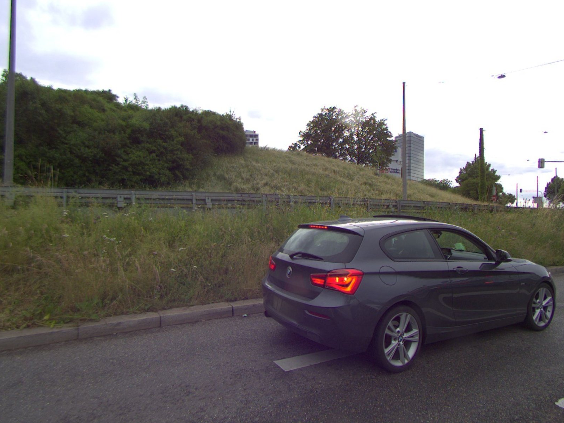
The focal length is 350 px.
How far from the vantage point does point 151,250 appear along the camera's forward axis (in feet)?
17.9

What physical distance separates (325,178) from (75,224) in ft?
89.5

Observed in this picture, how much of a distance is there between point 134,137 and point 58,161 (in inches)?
194

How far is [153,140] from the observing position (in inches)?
925

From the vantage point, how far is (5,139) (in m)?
16.8

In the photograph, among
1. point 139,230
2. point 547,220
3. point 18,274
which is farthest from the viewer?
point 547,220

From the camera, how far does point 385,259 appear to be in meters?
3.40

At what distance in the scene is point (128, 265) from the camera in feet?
15.9

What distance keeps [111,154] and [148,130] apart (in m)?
3.79

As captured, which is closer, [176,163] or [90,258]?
[90,258]

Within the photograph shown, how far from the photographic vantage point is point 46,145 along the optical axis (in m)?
19.6

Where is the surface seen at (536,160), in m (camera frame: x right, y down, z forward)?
(27.08, -5.18, 37.88)

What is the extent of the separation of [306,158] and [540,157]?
81.6 feet

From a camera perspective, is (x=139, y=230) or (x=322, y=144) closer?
(x=139, y=230)

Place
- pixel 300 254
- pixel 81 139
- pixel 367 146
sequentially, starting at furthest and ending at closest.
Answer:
pixel 367 146
pixel 81 139
pixel 300 254

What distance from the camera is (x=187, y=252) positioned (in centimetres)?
609

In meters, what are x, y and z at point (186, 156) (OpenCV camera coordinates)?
(-6.95, -3.83, 24.96)

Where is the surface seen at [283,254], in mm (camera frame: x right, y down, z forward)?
(10, 399, 3362)

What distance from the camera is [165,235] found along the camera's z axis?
6561 mm

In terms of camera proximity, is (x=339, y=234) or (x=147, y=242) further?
(x=147, y=242)

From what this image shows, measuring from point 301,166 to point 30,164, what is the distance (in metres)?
21.8

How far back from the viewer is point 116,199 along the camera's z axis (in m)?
7.52

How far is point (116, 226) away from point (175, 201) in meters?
2.04
